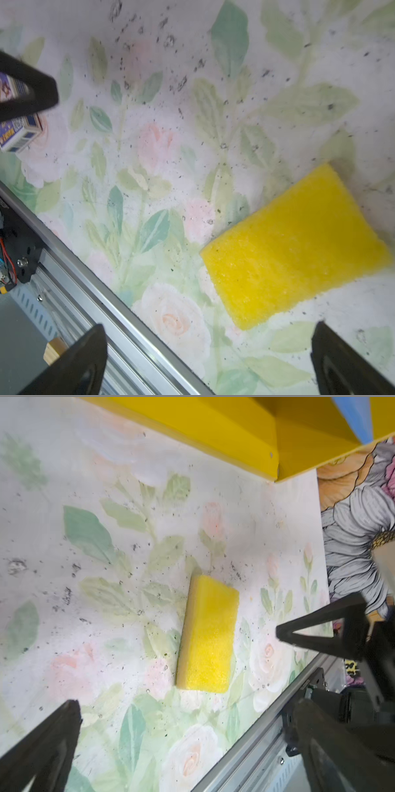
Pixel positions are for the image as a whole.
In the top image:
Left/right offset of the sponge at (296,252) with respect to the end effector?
Right: 6.3 centimetres
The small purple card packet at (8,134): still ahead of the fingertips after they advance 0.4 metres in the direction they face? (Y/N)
N
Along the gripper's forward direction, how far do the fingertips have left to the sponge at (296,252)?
6.3 centimetres
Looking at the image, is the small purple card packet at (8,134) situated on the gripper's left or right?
Left
